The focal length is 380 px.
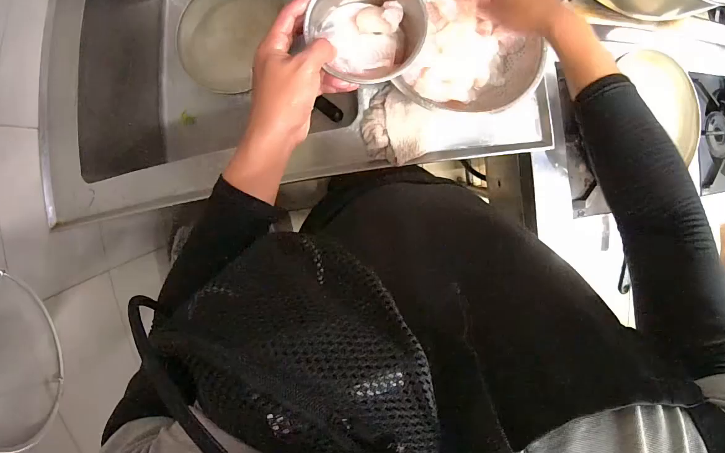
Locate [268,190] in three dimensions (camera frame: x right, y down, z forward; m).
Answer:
(-0.088, -0.032, 0.350)

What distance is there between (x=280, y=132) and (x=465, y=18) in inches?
12.30

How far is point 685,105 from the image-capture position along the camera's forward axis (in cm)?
52.4

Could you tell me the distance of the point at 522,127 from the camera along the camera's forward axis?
0.530 meters

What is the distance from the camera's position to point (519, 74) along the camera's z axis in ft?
1.520

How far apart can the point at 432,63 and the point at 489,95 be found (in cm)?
9.0

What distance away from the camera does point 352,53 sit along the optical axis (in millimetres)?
379

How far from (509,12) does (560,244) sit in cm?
46.2

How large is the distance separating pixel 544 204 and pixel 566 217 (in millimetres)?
51

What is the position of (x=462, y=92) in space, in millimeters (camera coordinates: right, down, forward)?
(127, -177, 470)

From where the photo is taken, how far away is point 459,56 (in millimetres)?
458

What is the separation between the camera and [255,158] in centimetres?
32.3

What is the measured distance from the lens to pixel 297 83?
1.020ft

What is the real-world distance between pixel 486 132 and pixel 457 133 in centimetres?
4.8

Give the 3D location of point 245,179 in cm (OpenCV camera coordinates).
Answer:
(-10.5, -4.1, 32.7)

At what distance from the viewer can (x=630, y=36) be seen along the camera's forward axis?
710 millimetres

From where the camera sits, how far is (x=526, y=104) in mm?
521
